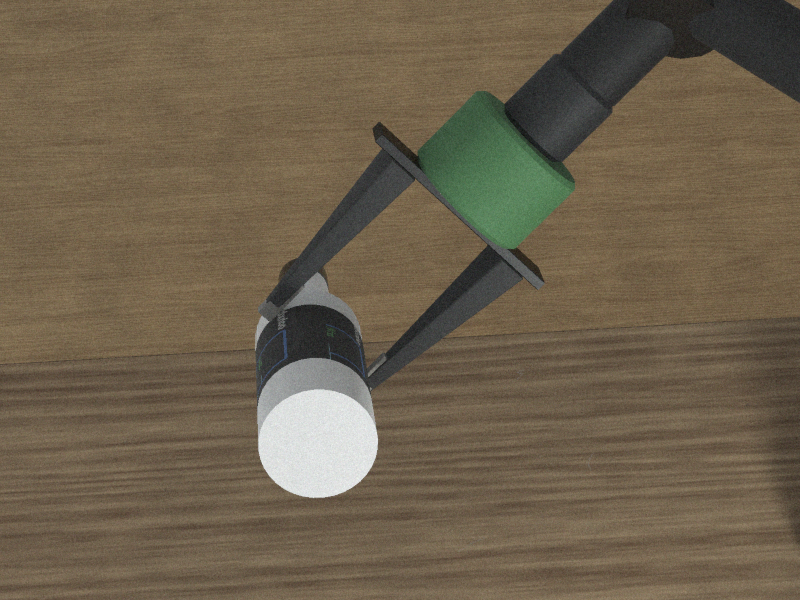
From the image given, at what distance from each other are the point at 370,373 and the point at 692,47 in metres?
0.25

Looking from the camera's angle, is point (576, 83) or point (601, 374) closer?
point (576, 83)

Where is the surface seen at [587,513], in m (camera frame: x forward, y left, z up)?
(1.182, -0.111, -0.127)

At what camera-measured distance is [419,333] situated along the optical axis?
3.597ft

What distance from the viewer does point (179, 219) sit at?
6.690 ft

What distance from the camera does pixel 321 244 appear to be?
107.3 centimetres

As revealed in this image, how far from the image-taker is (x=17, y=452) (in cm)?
120.6

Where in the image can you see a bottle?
[314,394]

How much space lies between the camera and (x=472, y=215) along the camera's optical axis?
1.04 meters

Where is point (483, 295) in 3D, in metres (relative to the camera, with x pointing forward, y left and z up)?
(1.085, -0.045, 0.002)

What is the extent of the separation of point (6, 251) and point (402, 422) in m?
0.91

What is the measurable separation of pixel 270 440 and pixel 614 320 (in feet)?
3.33

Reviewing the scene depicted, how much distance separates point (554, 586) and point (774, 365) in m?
0.20

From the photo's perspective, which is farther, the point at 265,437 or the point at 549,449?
the point at 549,449

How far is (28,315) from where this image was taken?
6.503 feet

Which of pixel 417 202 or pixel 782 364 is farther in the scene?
pixel 417 202

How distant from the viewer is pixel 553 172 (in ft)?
3.42

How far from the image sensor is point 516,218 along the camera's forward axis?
105.0 centimetres
